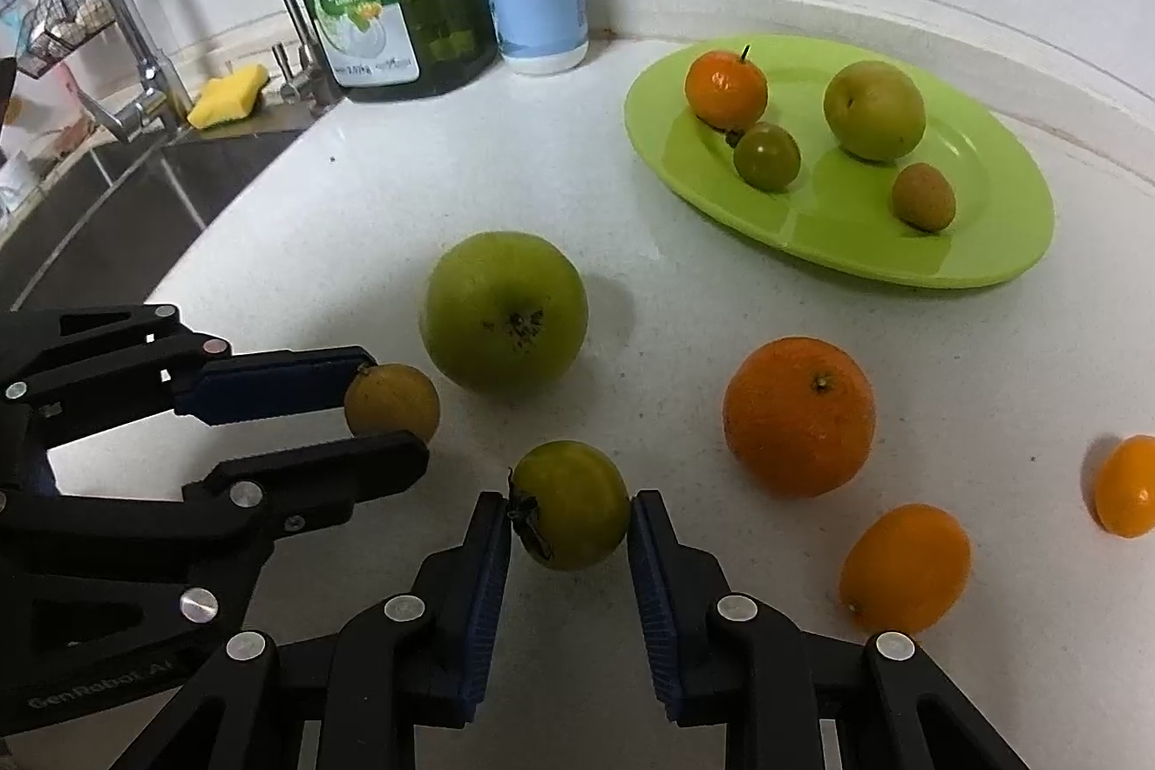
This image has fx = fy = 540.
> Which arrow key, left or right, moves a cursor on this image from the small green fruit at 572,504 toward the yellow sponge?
left
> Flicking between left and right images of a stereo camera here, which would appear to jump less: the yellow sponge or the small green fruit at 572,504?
the yellow sponge
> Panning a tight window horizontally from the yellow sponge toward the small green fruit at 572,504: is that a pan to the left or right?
right
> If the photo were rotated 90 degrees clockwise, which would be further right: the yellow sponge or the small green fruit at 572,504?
the yellow sponge
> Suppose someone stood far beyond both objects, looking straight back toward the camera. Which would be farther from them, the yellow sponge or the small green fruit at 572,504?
the small green fruit
